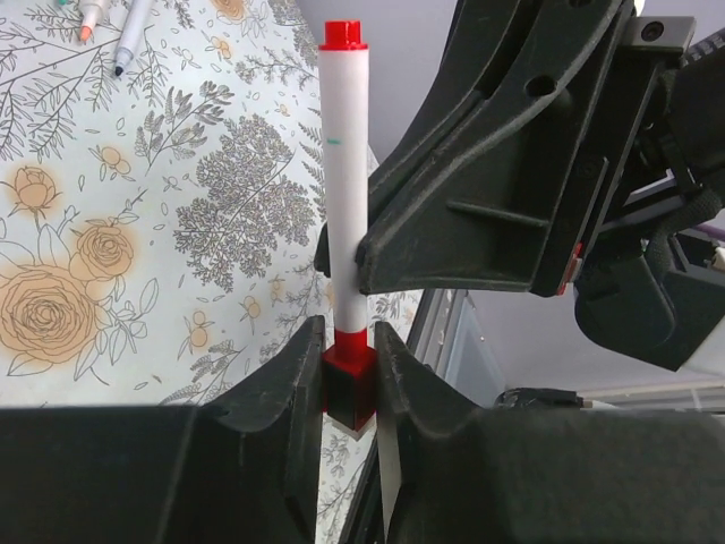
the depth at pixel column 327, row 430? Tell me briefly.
About 0.324 metres from the camera.
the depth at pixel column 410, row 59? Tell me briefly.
About 0.474 metres from the camera.
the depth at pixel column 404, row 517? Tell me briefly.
About 0.064 metres from the camera.
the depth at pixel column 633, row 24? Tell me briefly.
About 0.140 metres from the camera.
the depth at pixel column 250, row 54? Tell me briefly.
About 0.350 metres from the camera.
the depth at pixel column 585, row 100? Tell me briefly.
About 0.139 metres from the camera.
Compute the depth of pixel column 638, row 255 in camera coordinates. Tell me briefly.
The camera is 0.209 metres from pixel column 638, row 255.
